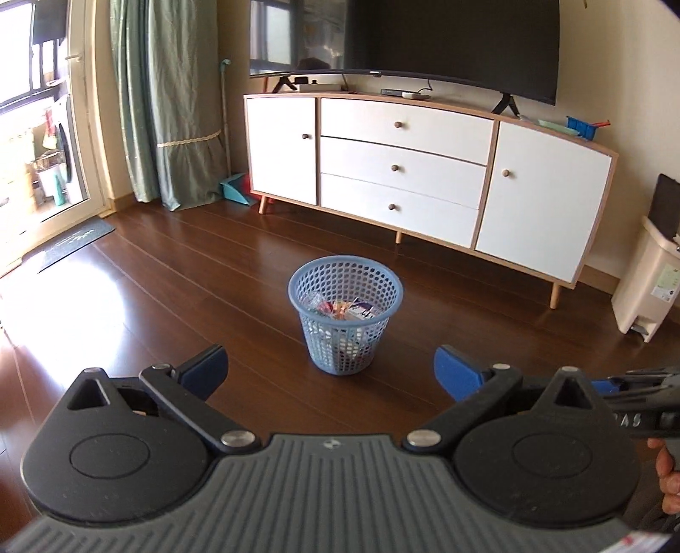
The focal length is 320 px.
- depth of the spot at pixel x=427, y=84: 106.7 centimeters
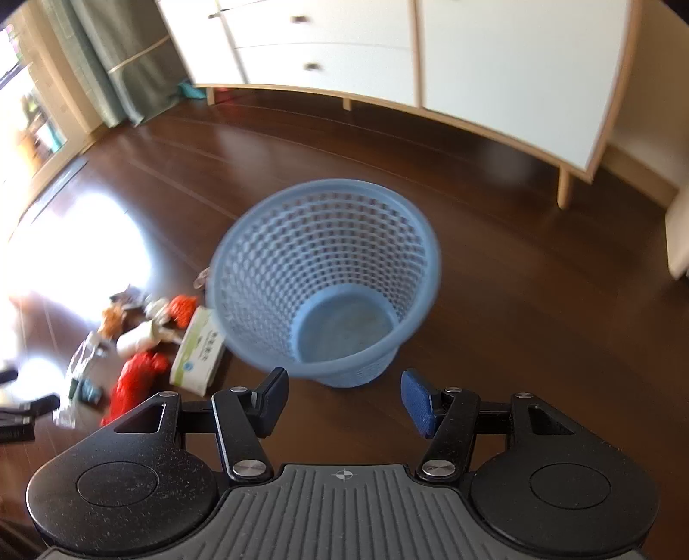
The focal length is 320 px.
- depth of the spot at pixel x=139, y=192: 86.3 centimeters
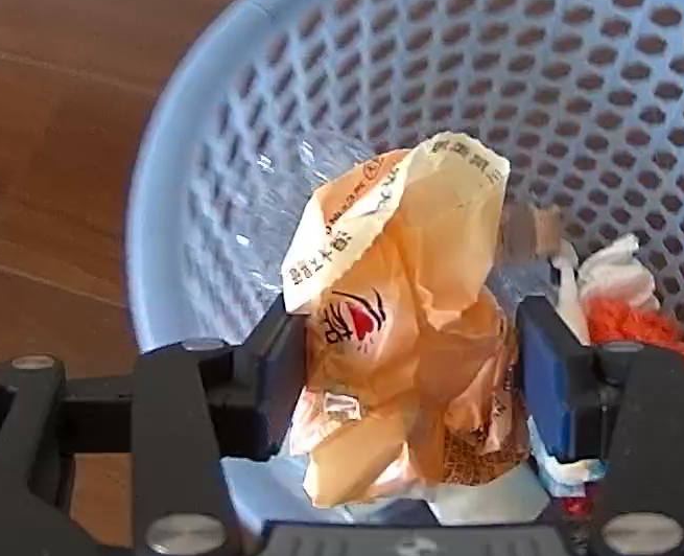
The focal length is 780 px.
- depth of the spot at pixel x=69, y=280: 45.6 centimeters
